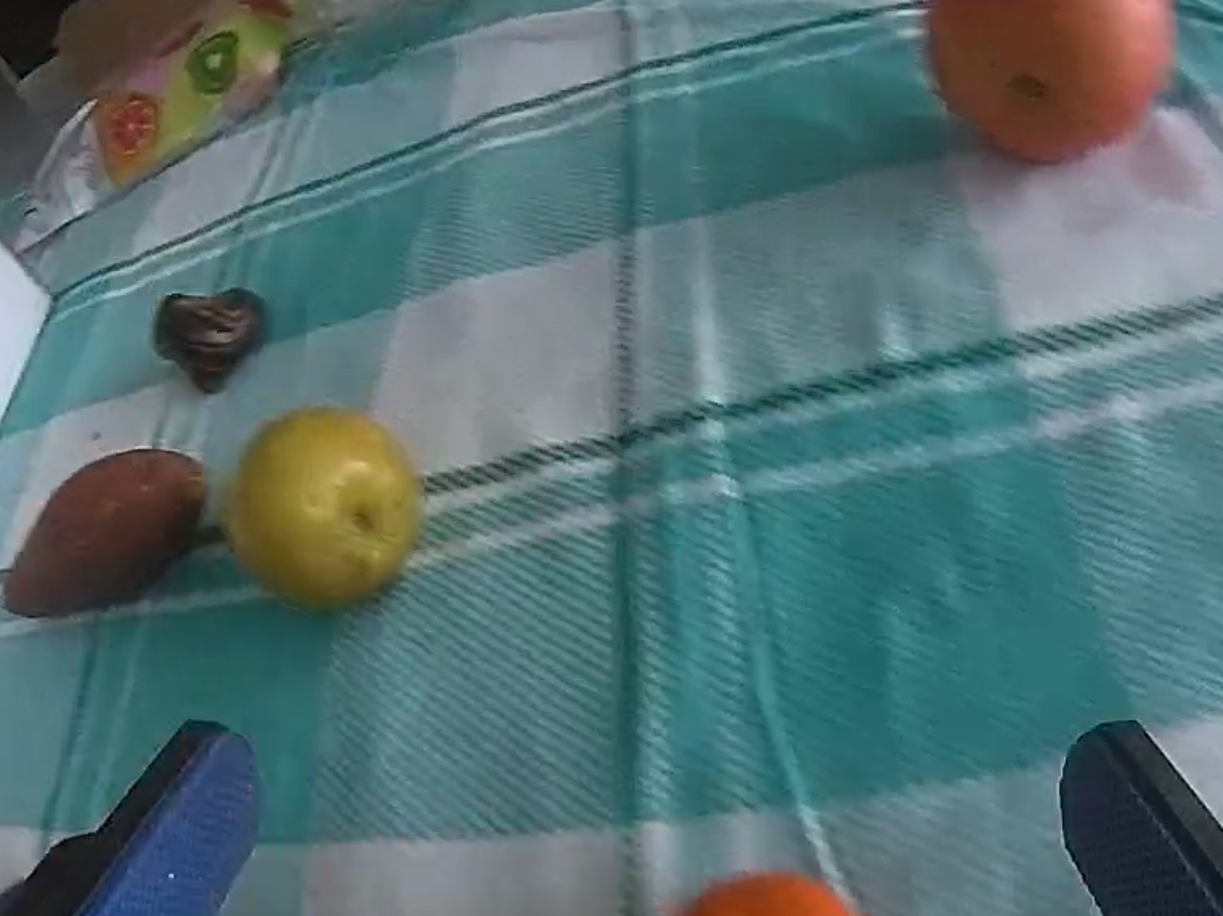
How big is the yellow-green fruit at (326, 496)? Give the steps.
Actual span ≈ 4.6 cm
Endpoints: (300, 603), (348, 411)
Apparent span = √((348 - 300)² + (603 - 411)²) = 198 px
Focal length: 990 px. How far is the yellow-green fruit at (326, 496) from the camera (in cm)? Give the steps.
Depth = focal length · actual span / apparent span = 990 · 4.6 / 198 = 23.0 cm
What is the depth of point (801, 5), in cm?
33.7
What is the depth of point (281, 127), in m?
0.431
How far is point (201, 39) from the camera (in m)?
0.447
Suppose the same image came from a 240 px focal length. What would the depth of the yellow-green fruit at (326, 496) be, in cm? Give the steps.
Depth = focal length · actual span / apparent span = 240 · 4.6 / 198 = 5.6 cm
